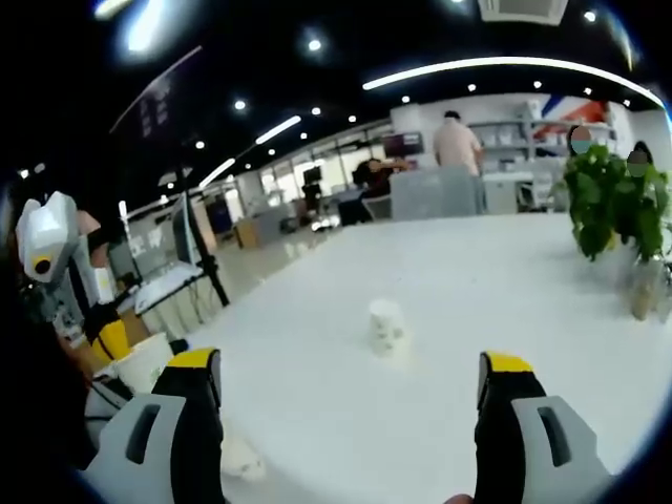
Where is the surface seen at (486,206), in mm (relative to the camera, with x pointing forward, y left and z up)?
(2334, -1730, 615)

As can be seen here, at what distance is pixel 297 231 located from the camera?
18.712 ft

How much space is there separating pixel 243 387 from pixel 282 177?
6145mm

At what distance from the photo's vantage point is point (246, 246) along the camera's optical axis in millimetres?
5294

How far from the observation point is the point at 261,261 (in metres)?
4.088

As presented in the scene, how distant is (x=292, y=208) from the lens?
5433 millimetres

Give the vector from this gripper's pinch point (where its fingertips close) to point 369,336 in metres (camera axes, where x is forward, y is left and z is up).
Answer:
(0.266, -0.029, -0.094)

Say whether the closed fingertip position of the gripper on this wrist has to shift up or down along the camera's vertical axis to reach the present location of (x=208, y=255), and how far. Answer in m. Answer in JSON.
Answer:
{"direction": "up", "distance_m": 0.056}

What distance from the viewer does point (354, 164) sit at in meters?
5.524

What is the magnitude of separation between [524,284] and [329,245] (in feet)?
2.762

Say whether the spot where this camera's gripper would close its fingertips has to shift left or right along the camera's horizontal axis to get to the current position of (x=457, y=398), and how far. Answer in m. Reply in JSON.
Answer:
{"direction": "right", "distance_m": 0.132}

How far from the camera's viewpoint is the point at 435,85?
3.407 m

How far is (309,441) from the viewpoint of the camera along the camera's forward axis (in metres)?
0.209

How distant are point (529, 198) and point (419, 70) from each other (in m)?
2.613

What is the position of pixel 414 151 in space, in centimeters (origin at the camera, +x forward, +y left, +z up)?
(276.4, -93.0, 144.8)

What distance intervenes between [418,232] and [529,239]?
1.542 ft

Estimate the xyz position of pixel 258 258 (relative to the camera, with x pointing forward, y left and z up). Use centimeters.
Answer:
(432.2, 181.0, -6.1)

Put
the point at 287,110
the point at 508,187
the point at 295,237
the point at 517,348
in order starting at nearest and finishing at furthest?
1. the point at 517,348
2. the point at 508,187
3. the point at 287,110
4. the point at 295,237

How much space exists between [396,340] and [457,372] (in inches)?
4.30

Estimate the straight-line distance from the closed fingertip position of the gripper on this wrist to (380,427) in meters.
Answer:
0.182

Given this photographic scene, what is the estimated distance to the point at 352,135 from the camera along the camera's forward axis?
5296 mm

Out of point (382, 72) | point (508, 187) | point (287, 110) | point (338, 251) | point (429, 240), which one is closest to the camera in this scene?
point (429, 240)

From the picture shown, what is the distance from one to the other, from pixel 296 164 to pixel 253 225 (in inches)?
82.96

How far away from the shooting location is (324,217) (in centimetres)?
547.1

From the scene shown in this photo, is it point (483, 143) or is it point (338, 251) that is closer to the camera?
point (338, 251)

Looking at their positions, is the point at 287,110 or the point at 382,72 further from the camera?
the point at 287,110

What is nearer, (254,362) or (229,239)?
(254,362)
